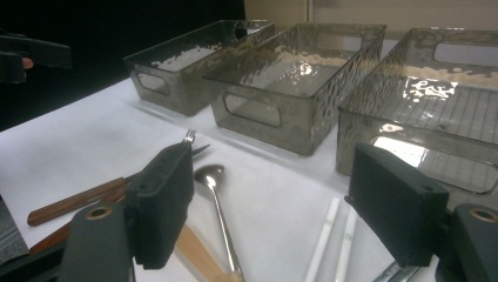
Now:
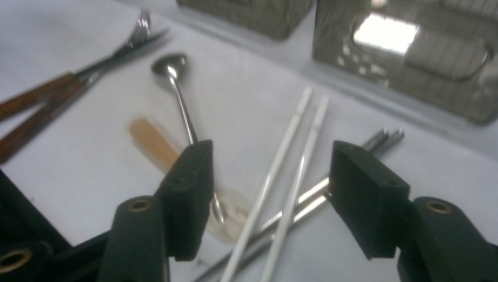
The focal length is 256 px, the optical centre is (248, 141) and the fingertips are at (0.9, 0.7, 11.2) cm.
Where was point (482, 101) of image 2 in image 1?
out of view
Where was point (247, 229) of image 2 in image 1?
out of view
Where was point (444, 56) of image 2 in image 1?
[459, 174]
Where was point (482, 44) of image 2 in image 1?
[491, 164]
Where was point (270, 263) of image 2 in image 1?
out of view
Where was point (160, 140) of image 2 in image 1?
[197, 243]
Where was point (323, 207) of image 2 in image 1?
out of view
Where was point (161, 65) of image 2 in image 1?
[201, 174]
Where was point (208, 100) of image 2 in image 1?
[243, 207]
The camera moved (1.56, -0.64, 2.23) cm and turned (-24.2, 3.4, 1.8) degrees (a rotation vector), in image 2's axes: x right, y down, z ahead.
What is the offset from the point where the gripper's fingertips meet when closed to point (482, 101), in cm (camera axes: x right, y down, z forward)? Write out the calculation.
Same point in image 1: out of view, so can't triangulate
Estimated depth: about 17.3 cm
Right of the camera = (x - centre x) * depth / focal length = (482 - 248) * 17.3 / 256 = 15.8 cm
Down from the camera = (y - centre y) * depth / focal length = (101 - 141) * 17.3 / 256 = -2.7 cm
From the fingertips = (right, down, depth) - fingertips = (15.8, -2.7, 17.3) - (0.9, 0.7, 11.2) = (14.9, -3.4, 6.1) cm
Between the fingers? no
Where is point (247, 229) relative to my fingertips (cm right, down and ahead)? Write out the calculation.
Same point in image 1: out of view, so can't triangulate
Estimated depth: about 17.2 cm
Right of the camera = (x - centre x) * depth / focal length = (247 - 248) * 17.2 / 256 = -0.1 cm
Down from the camera = (y - centre y) * depth / focal length = (229 - 141) * 17.2 / 256 = 5.9 cm
From the fingertips = (right, down, depth) - fingertips = (-0.1, 5.9, 17.2) - (0.9, 0.7, 11.2) = (-1.0, 5.2, 6.0) cm
Between the fingers? no
